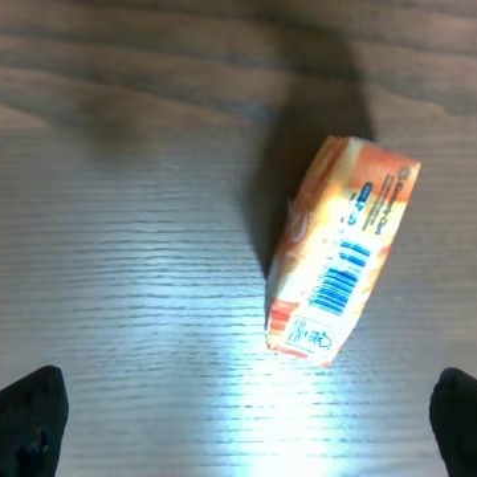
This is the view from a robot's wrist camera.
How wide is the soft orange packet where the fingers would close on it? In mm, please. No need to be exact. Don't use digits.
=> thirty-five millimetres
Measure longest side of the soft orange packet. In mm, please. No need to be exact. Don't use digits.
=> seventy-six millimetres
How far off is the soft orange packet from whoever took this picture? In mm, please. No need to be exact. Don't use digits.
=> one hundred thirty-three millimetres
